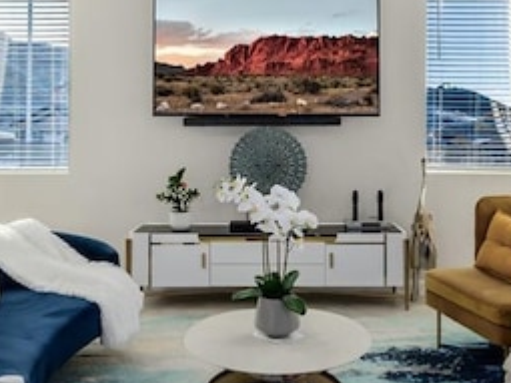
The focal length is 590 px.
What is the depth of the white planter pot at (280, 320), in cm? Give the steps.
Endpoints: (254, 317), (300, 317)
Real span: about 18.2 cm
Span in the image = 300 - 254 = 46 px
Distance = focal length * real span / span in the image = 590 * 18.2 / 46 = 233.4 cm
